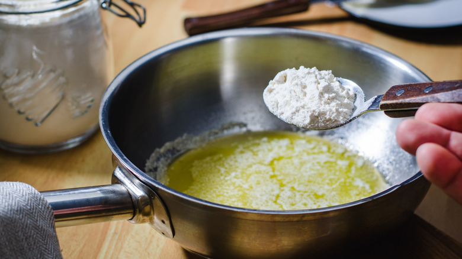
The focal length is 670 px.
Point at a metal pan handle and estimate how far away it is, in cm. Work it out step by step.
Position in the image: (111, 204)
Opposite edges: (42, 194), (165, 207)
Apparent span = sqrt((165 - 42)^2 + (207 - 194)^2) = 124 px
Physical span: about 6.4 cm
Depth = focal length * physical span / apparent span = 670 * 6.4 / 124 = 34.6 cm
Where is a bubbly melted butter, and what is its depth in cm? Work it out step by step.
Position in the image: (273, 172)
Opposite edges: (167, 170), (382, 177)
Apparent span = sqrt((382 - 167)^2 + (177 - 170)^2) = 215 px
Physical span: about 14.6 cm
Depth = focal length * physical span / apparent span = 670 * 14.6 / 215 = 45.5 cm
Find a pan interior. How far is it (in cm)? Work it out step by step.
Position in the image: (240, 86)
Opposite edges: (112, 93), (427, 78)
Apparent span = sqrt((427 - 112)^2 + (93 - 78)^2) = 315 px
Physical span: about 22.9 cm
Depth = focal length * physical span / apparent span = 670 * 22.9 / 315 = 48.7 cm
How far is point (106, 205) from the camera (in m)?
0.342
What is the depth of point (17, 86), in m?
0.431
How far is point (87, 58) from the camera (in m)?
0.448
